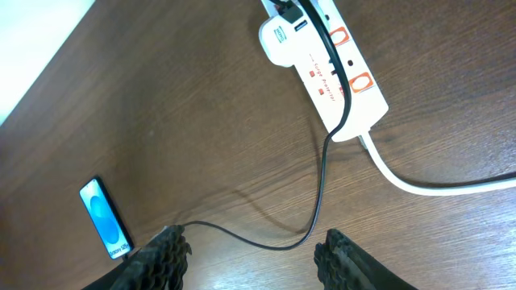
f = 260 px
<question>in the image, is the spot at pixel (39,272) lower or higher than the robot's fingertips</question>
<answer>Lower.</answer>
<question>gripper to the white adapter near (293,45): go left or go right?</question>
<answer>Right.</answer>
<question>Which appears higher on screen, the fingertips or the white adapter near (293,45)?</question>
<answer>The white adapter near (293,45).</answer>
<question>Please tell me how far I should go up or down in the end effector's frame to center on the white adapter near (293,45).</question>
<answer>5.2 centimetres up.</answer>
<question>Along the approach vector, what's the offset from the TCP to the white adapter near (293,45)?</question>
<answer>20.8 centimetres.</answer>
